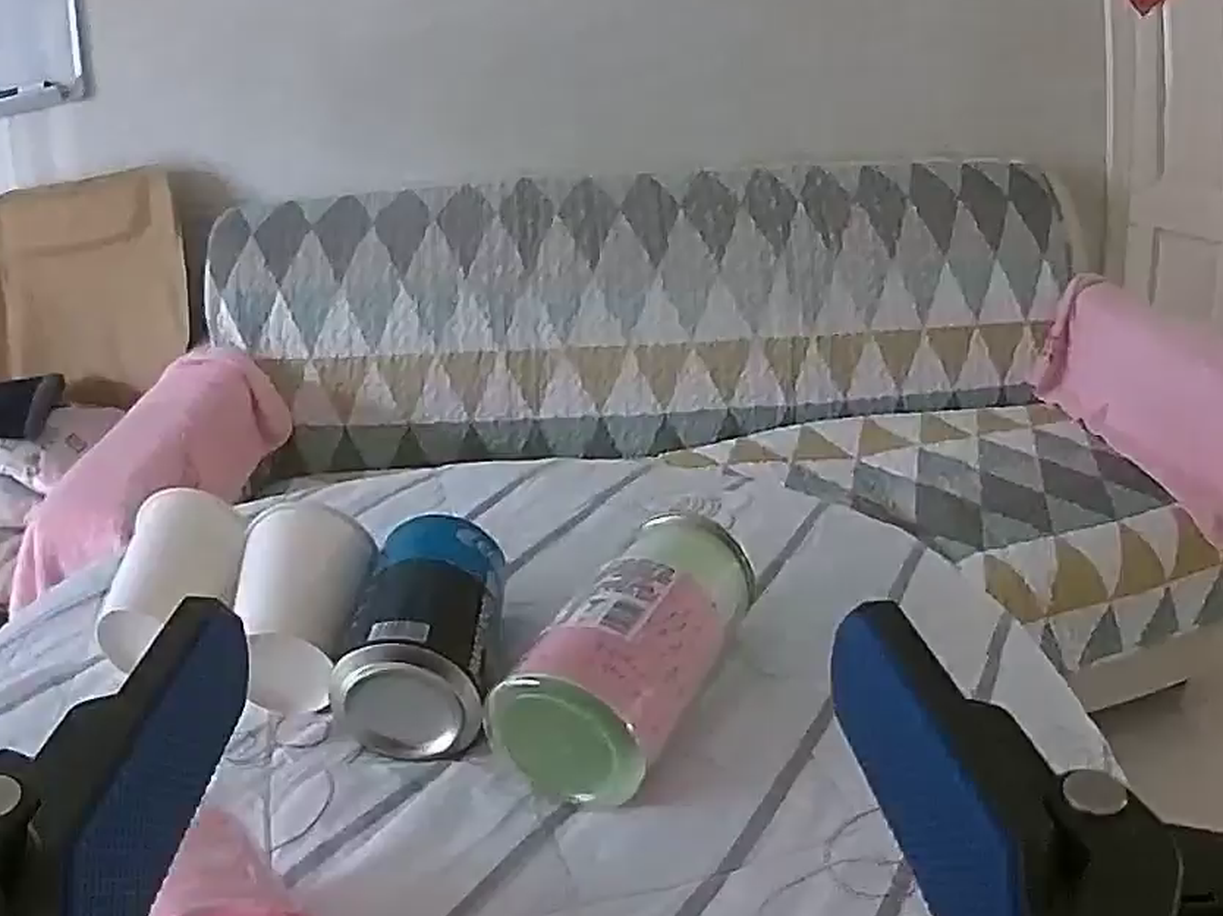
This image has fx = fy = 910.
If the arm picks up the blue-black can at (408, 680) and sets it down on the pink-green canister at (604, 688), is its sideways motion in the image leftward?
no
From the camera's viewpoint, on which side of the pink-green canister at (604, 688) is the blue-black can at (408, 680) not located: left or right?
right
